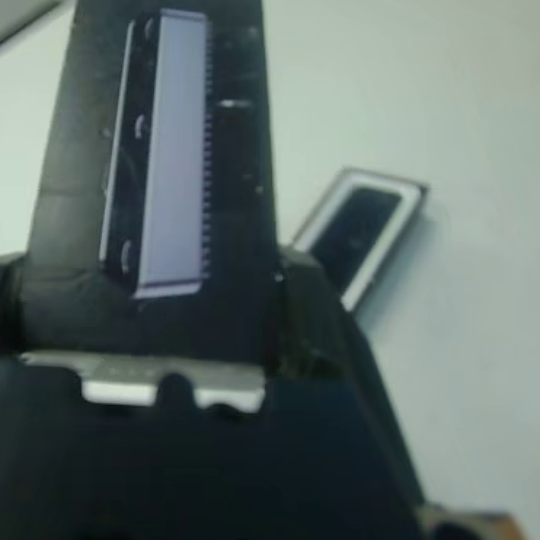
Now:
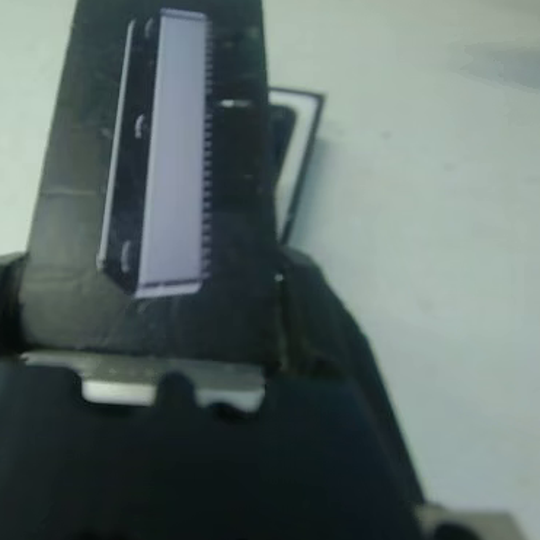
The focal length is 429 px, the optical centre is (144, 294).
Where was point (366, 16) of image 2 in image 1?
[501, 107]
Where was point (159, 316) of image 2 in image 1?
moved
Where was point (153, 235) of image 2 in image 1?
moved
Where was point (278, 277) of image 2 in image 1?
on the gripper
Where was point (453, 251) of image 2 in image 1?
[523, 329]
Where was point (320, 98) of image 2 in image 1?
[427, 186]
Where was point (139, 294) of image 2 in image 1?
moved
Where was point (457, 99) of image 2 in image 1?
out of view
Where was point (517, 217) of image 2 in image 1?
out of view
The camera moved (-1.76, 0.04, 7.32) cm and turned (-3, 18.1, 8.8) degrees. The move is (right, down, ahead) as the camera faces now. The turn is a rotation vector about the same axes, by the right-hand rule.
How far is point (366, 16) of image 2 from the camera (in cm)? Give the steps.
Same point in image 1: (501, 107)
Lens distortion: too large to triangulate
Depth by eye ≈ 26.4 cm
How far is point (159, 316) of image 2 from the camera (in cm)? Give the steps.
Same point in image 1: it moved, so can't triangulate
Depth by eye ≈ 8.8 cm
